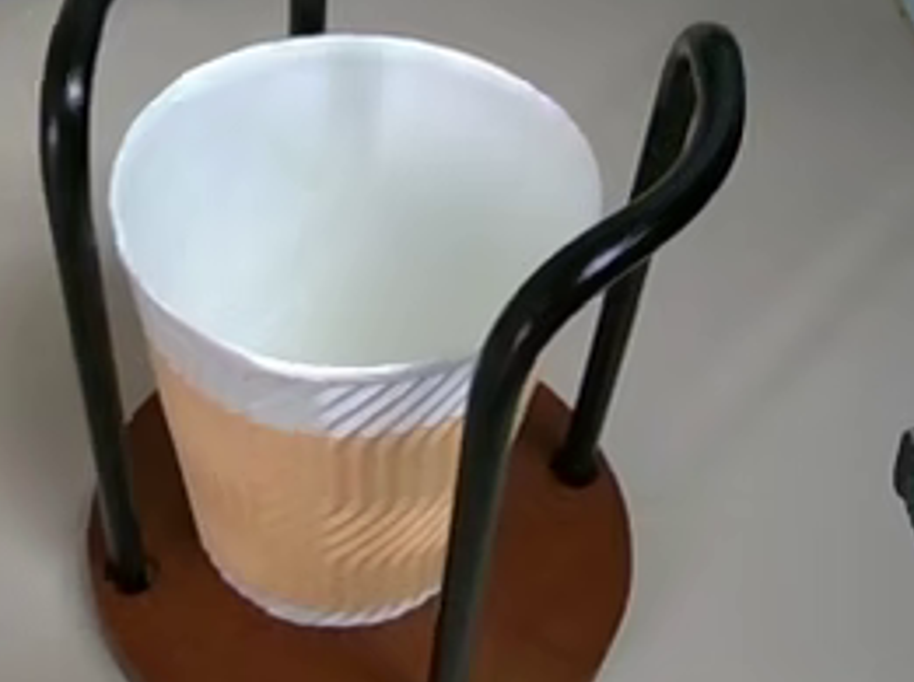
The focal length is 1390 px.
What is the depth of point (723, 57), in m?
0.179
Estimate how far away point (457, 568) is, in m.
0.206
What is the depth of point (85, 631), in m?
0.265
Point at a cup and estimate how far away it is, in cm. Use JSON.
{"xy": [337, 204], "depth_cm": 23.8}
